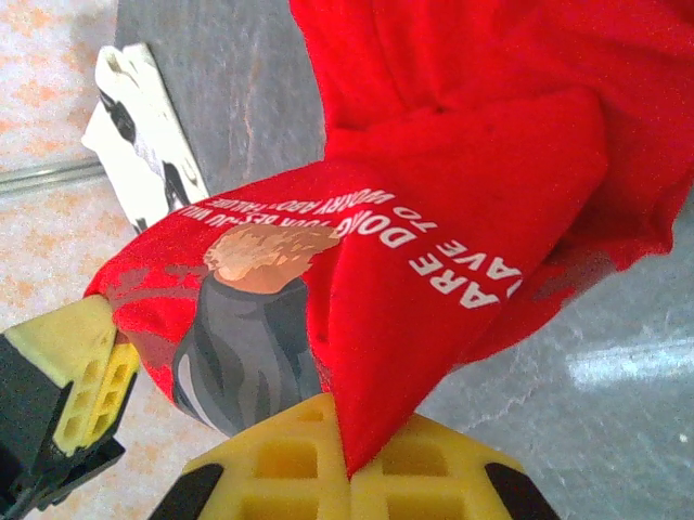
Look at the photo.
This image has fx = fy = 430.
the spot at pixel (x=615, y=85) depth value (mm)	159
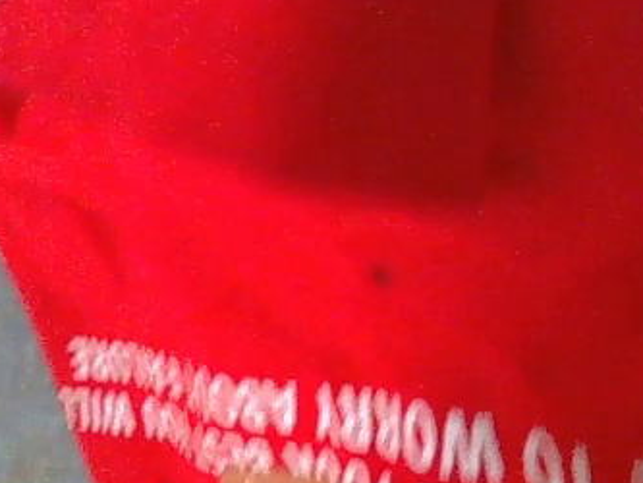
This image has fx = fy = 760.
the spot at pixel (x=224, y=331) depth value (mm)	140
